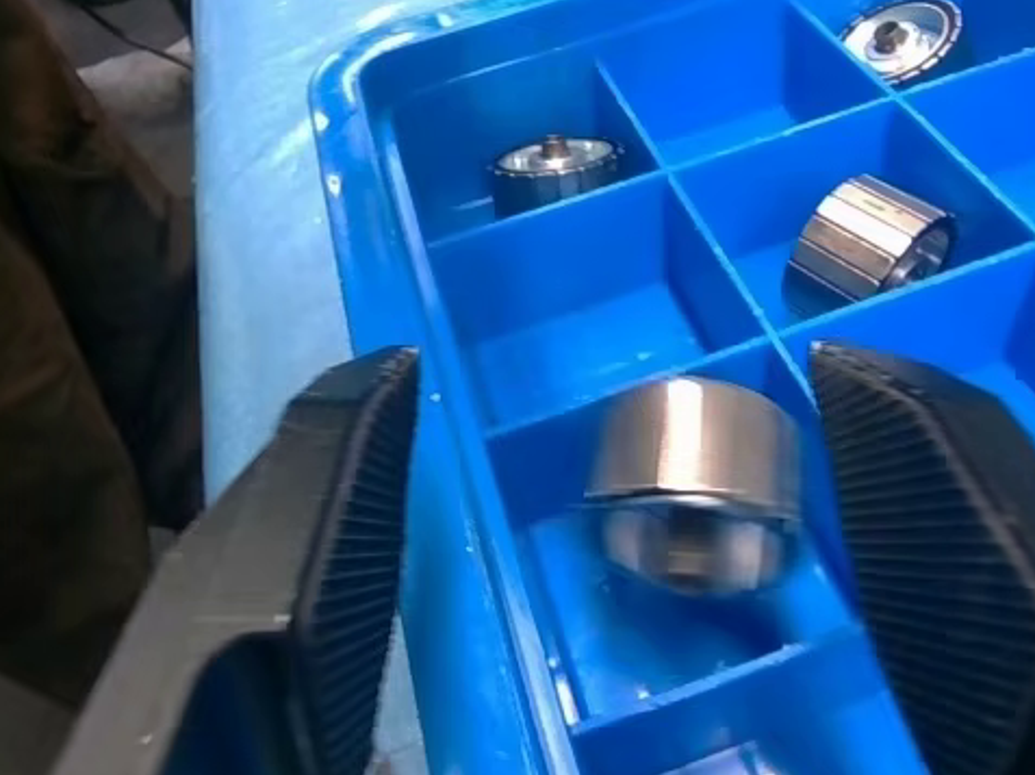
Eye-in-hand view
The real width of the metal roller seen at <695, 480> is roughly 0.03 m.
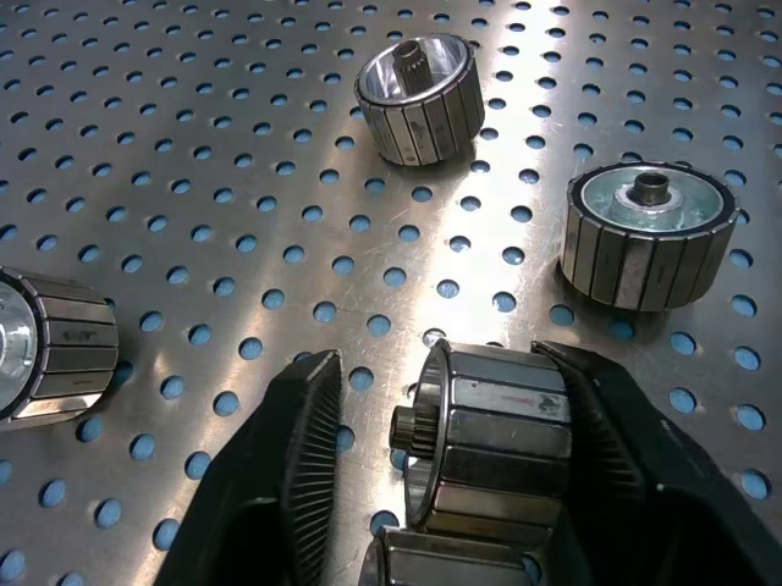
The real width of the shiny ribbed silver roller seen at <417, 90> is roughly 0.03 m.
